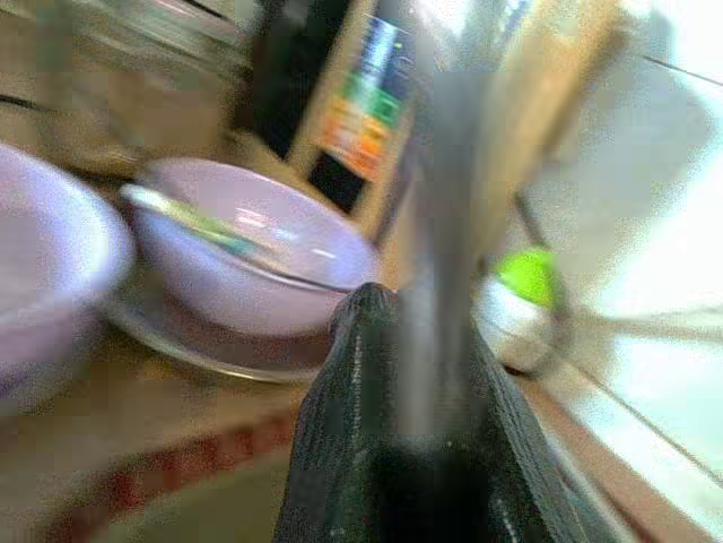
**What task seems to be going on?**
Handling kitchen dishes

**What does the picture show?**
A blurry, tilted view past a dark gripper shows purple bowls, a white and bright green item, and other objects on a cluttered surface beside white tiles.

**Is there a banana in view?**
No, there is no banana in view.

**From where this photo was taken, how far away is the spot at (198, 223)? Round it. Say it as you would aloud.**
Twenty-two centimetres

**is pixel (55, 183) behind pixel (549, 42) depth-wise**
No

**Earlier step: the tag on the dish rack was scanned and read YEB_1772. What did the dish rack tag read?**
The dish rack tag read YEB_1772.

